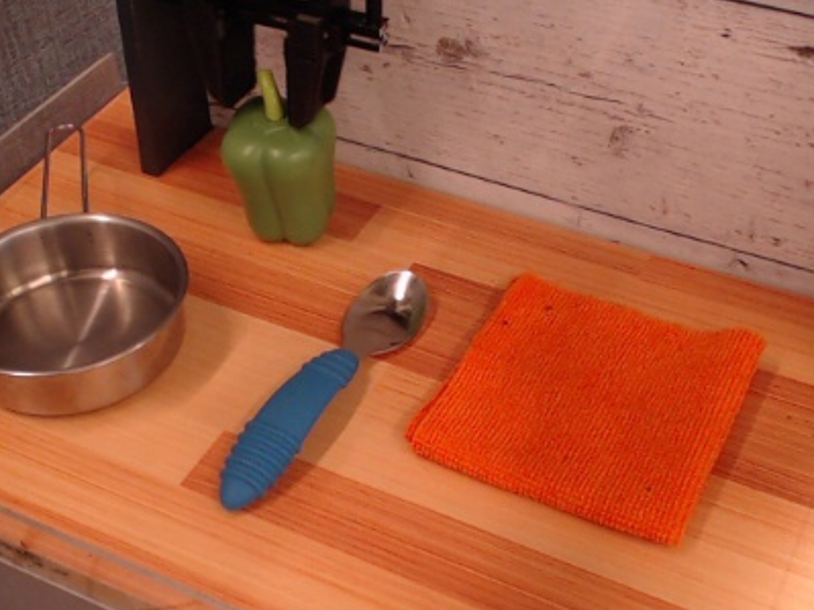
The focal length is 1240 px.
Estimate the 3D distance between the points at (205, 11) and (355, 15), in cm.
6.1
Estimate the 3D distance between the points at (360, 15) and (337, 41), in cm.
1.3
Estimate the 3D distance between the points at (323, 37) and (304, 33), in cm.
0.7
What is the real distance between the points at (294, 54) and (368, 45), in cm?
3.0
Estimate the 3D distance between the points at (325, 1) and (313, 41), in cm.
1.6
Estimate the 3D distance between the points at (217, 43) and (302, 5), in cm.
3.9
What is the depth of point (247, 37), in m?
0.525
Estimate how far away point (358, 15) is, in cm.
48.6
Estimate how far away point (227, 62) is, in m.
0.515
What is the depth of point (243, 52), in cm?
52.5
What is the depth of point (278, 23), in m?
0.495
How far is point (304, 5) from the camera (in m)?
0.491
